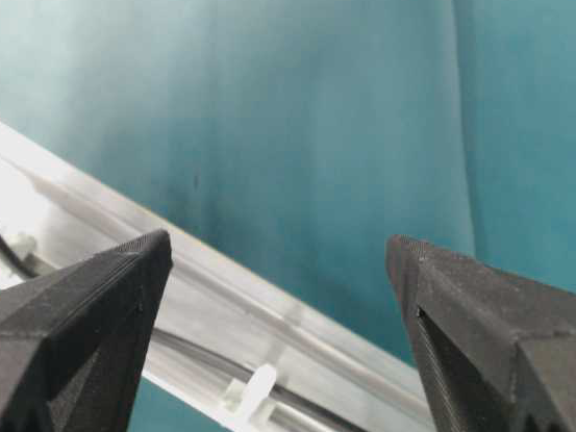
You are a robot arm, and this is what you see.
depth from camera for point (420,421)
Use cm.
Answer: About 27.8 cm.
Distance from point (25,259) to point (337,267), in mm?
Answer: That's roughly 140 mm.
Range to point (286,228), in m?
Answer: Point (286,228) sits about 0.322 m away.
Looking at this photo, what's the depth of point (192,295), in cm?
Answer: Its depth is about 28.6 cm.
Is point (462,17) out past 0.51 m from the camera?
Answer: no
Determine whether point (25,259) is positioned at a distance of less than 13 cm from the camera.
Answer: no
